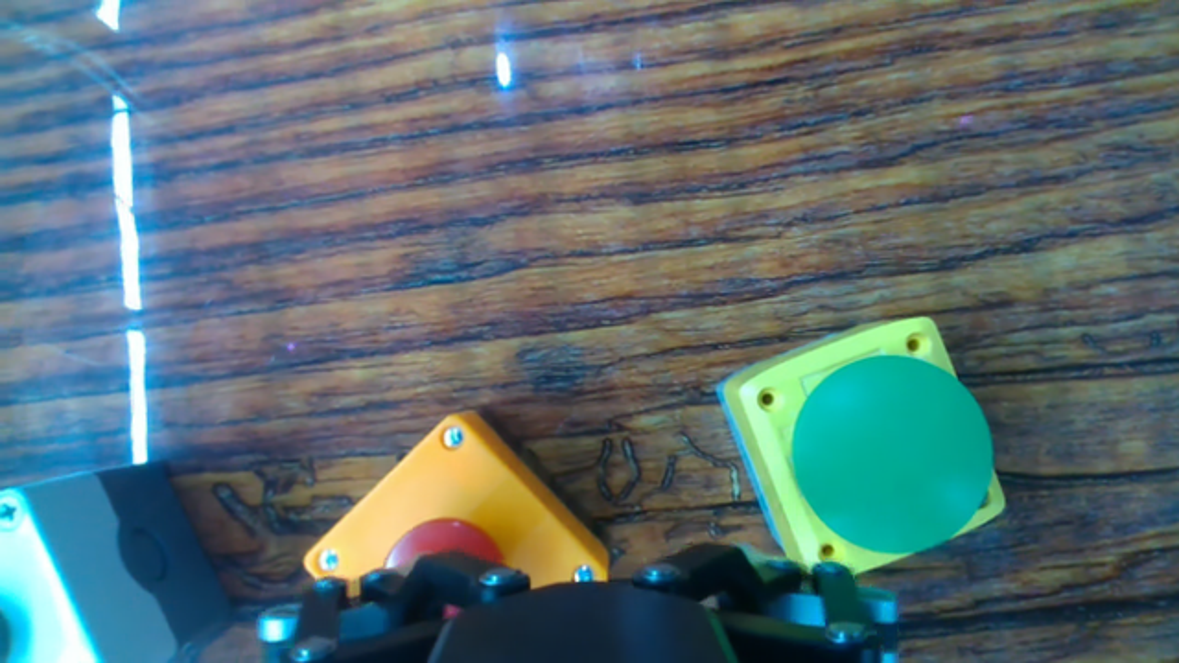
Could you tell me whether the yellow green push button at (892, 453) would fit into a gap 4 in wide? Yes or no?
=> yes
